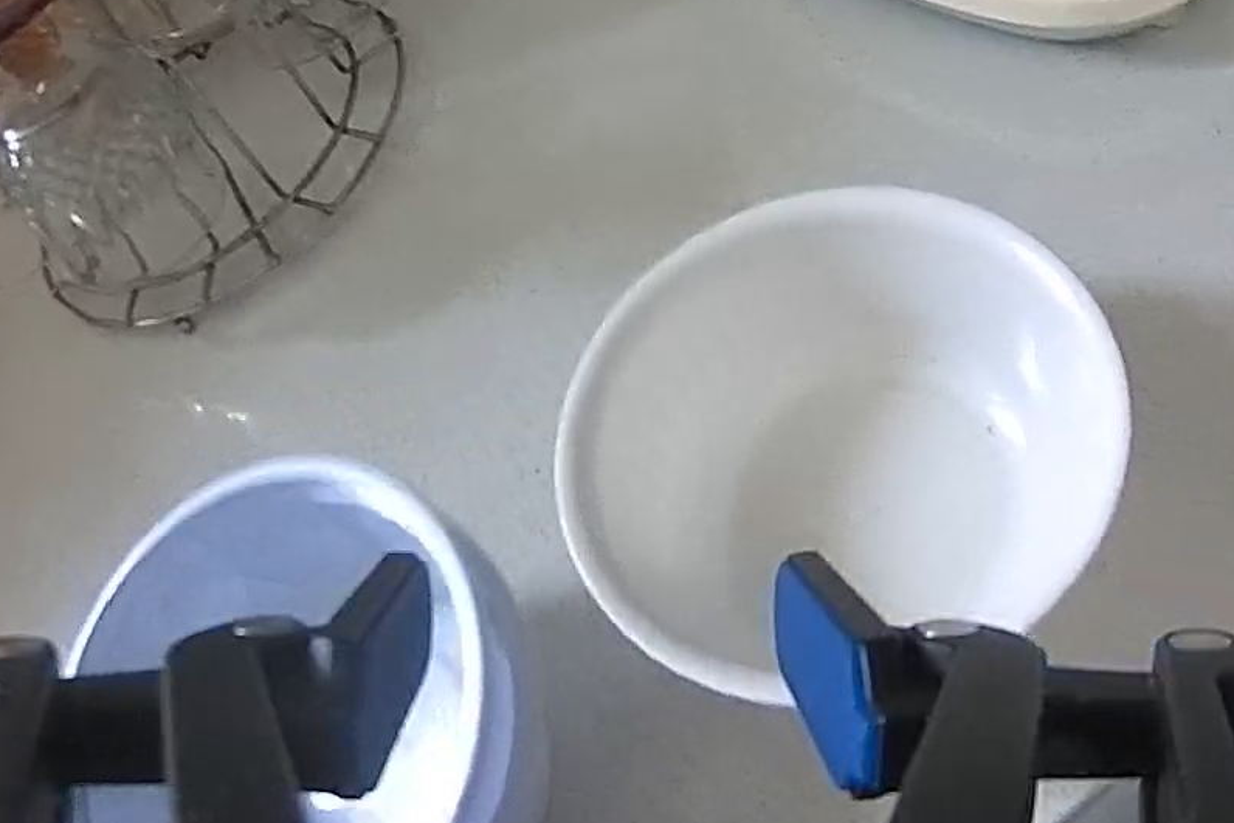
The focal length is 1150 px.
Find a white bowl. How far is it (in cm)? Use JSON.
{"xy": [876, 377], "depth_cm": 28.4}
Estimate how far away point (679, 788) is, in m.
0.24
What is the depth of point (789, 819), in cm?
23.0
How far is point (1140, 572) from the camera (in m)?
0.23
